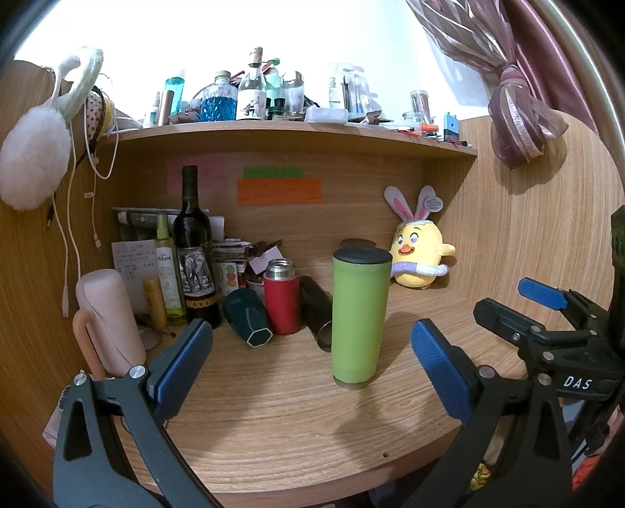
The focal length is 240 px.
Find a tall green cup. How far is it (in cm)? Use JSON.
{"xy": [361, 270], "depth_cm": 23.3}
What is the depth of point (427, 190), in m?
0.613
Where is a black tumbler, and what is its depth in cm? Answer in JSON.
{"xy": [315, 300], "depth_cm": 42.6}
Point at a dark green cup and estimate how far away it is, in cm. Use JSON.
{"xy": [244, 309], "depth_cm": 38.0}
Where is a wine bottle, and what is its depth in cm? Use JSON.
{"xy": [191, 226], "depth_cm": 36.4}
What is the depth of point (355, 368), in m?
0.267
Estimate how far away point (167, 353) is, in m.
0.076
